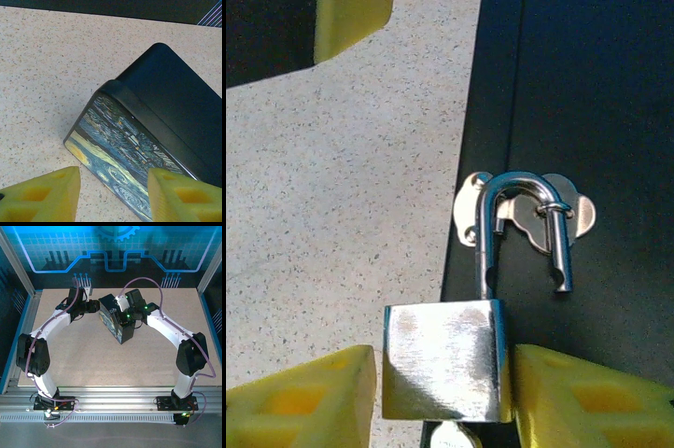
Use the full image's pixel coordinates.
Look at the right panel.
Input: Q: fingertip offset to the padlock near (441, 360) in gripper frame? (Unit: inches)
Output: left: 0.0 inches, up: 0.2 inches, back: 0.2 inches
